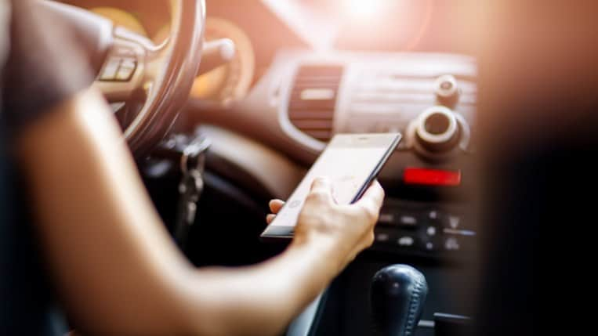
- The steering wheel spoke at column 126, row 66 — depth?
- 1.14 m.
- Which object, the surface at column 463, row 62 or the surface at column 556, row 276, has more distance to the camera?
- The surface at column 463, row 62.
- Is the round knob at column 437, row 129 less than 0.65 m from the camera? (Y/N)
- N.
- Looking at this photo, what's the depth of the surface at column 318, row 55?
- 1.48 m.
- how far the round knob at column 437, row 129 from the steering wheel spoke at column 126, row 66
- 0.37 m.
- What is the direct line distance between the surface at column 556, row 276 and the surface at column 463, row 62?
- 0.47 m.
